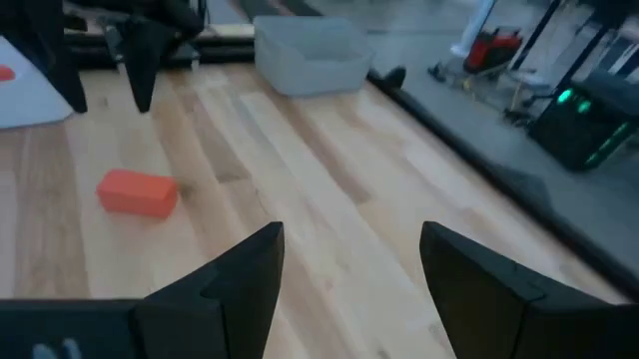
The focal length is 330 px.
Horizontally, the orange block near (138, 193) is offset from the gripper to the left.
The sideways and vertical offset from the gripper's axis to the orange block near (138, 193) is 7.2 in to the left and 2.4 in down.
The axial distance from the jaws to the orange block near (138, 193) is 7.1 in.
